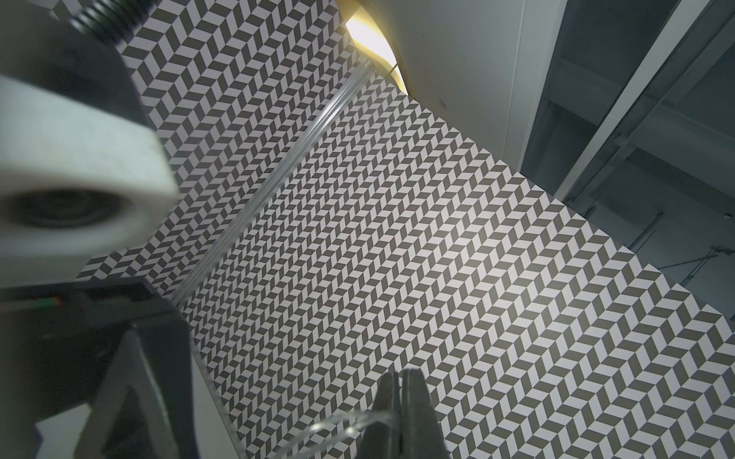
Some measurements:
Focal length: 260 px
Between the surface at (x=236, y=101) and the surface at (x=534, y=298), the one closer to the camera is the surface at (x=534, y=298).
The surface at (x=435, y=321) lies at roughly twenty-two inches from the camera.
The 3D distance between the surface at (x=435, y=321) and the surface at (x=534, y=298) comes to eight inches.
